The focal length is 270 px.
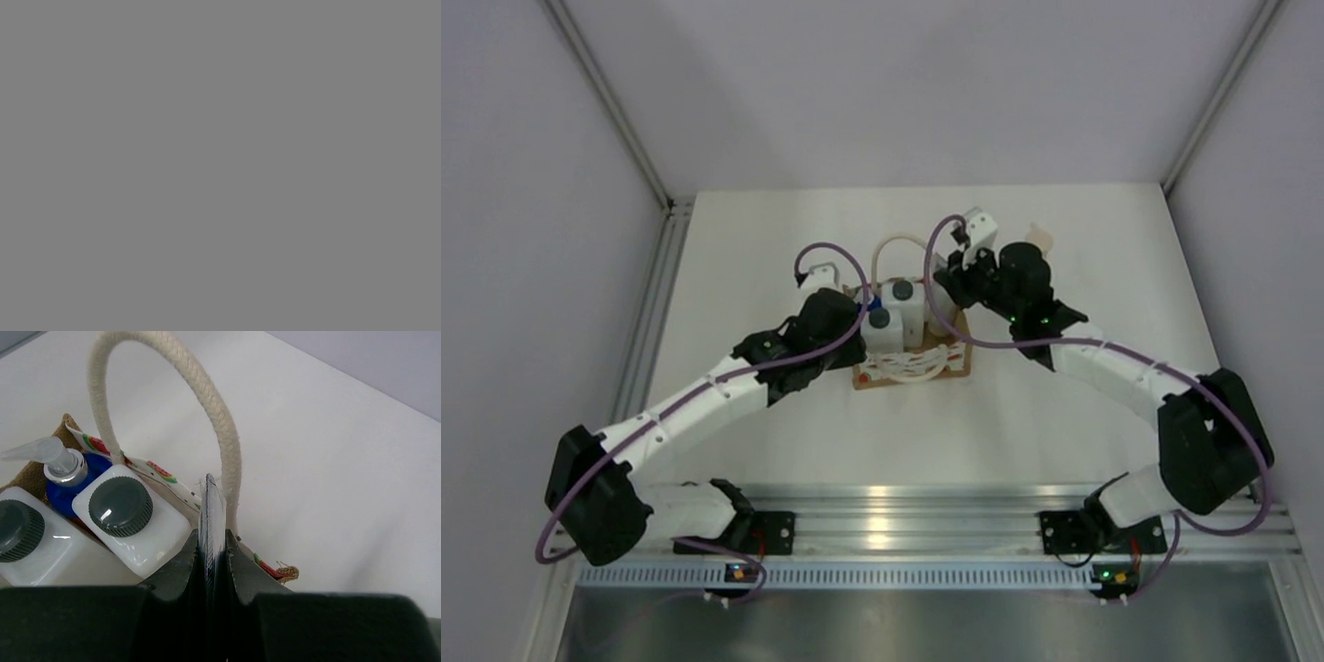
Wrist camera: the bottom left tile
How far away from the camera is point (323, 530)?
13.07 inches

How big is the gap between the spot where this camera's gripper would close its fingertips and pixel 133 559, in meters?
0.05

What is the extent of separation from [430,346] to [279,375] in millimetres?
202

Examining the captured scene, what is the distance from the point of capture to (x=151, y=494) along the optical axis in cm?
17.7

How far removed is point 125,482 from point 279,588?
0.12 meters

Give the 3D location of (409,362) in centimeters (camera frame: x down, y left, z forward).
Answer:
(-19.1, -26.6, 37.5)

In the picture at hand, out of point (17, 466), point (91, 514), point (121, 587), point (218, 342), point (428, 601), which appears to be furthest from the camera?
point (218, 342)

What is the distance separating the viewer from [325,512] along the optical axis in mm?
342

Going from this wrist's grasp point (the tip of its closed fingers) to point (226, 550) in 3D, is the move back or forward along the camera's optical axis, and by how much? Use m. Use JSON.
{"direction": "back", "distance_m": 0.035}

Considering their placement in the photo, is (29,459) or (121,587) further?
(29,459)

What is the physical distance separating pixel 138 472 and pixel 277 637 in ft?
0.65

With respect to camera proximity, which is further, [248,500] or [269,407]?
[269,407]

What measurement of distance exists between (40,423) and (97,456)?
269 mm

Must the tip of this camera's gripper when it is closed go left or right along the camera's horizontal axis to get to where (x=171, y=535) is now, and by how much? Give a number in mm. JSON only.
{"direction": "left", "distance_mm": 26}

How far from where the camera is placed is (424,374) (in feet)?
1.22

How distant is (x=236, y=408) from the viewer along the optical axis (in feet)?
1.37

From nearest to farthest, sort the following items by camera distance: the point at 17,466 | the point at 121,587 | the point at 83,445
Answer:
the point at 121,587, the point at 83,445, the point at 17,466

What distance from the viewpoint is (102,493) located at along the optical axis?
0.16 meters

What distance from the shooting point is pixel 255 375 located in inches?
17.62

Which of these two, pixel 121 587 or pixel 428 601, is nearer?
pixel 121 587

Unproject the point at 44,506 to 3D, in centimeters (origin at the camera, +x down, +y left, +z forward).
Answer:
(0.5, 11.5, 17.5)

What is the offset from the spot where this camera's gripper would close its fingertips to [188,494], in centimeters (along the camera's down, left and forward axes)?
(-2.3, 1.9, 4.0)

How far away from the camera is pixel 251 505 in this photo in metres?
0.35

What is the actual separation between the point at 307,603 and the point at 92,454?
9.01 inches

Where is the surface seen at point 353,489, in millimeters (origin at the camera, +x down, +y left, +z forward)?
(-13, -177, 356)

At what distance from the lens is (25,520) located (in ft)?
0.50

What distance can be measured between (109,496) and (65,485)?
0.190ft
